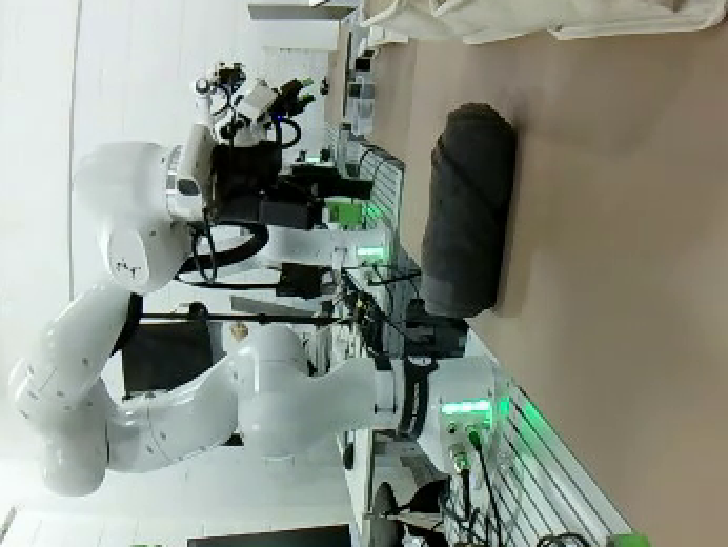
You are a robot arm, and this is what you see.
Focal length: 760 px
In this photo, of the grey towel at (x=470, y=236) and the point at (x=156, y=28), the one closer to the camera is the grey towel at (x=470, y=236).
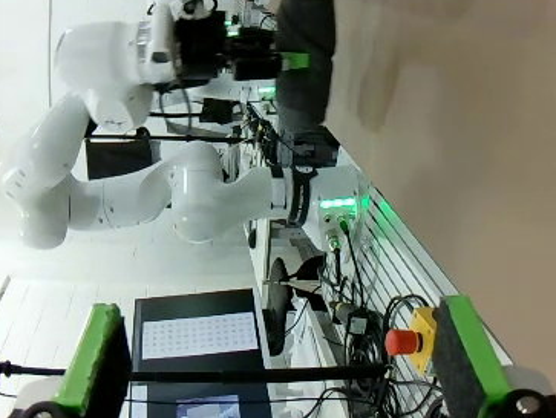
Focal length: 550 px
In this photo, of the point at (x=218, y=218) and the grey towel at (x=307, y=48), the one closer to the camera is the grey towel at (x=307, y=48).
